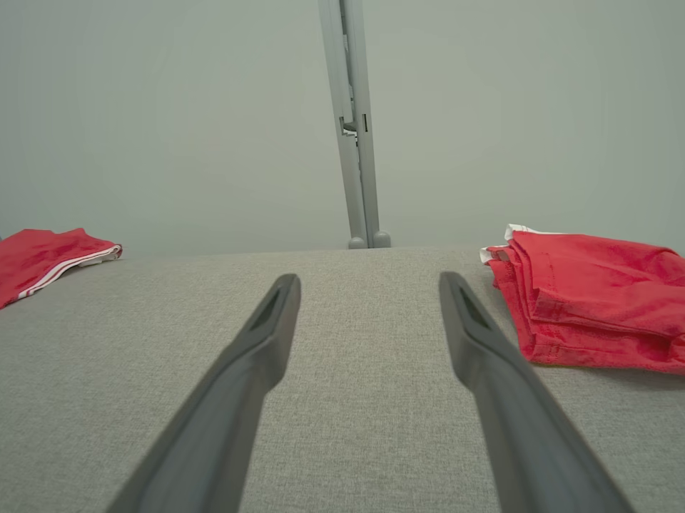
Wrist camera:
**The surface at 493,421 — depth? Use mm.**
67

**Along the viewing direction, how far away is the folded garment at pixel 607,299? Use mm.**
249

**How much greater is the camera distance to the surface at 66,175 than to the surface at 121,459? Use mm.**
580

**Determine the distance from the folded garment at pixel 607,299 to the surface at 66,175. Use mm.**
1037

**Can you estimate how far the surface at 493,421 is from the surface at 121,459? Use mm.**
267

